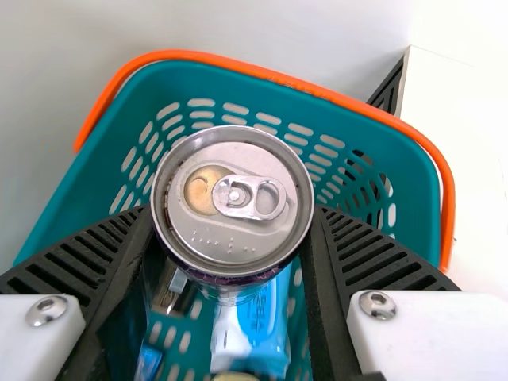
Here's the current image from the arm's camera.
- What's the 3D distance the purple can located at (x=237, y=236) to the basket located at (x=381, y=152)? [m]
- 0.225 metres
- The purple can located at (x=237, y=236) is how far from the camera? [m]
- 0.104 metres
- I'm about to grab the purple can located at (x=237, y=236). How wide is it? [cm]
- 5.6 centimetres
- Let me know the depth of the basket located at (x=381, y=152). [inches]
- 11.3 inches
